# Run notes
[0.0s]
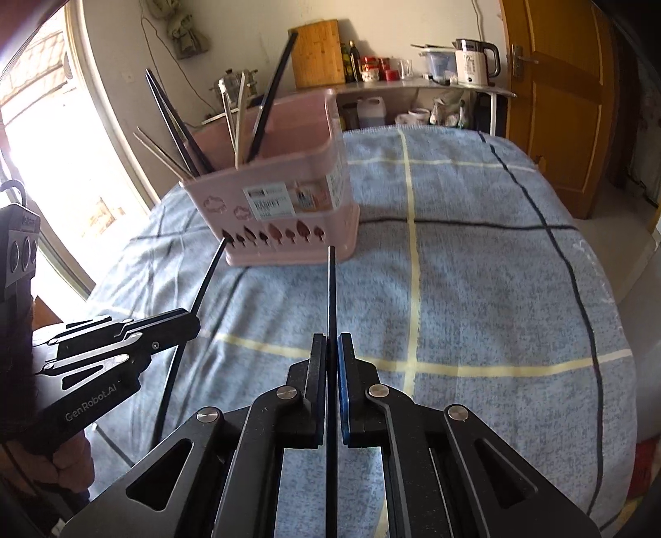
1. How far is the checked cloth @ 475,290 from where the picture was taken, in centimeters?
18.0 cm.
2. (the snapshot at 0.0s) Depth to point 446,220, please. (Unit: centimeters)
24.0 cm.
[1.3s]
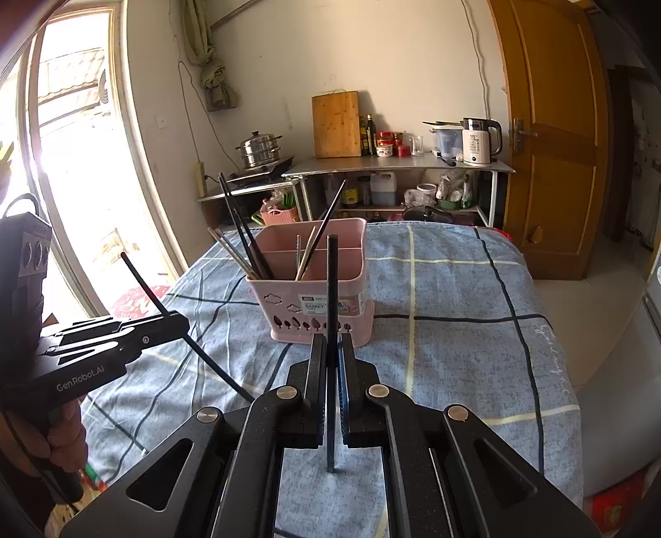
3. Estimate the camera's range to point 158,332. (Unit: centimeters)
14.3 cm.
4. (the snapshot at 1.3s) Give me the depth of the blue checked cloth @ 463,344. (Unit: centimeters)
29.1 cm.
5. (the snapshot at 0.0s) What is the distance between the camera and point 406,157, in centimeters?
34.9 cm.
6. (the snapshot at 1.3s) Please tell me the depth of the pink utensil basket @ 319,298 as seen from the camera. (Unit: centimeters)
29.7 cm.
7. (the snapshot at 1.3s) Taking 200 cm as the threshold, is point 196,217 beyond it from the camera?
No.
